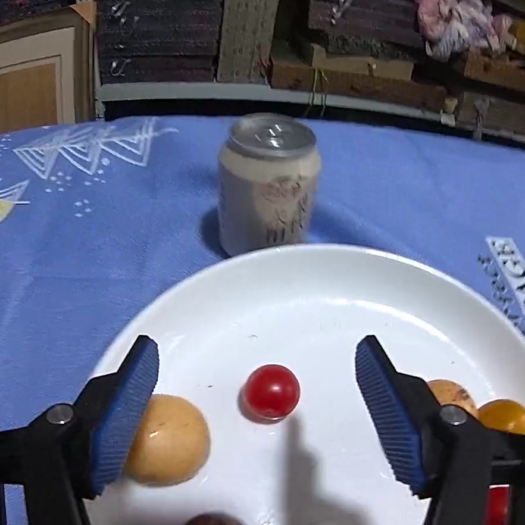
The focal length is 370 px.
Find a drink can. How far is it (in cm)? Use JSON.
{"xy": [268, 183], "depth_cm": 20.5}
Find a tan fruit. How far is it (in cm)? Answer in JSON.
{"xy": [168, 439], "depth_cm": 13.1}
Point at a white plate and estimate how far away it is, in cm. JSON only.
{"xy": [321, 293], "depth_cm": 21.8}
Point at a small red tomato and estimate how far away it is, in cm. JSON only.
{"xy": [271, 391], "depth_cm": 16.0}
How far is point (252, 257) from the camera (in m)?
0.211
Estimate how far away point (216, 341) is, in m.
0.194
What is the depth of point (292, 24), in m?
1.080
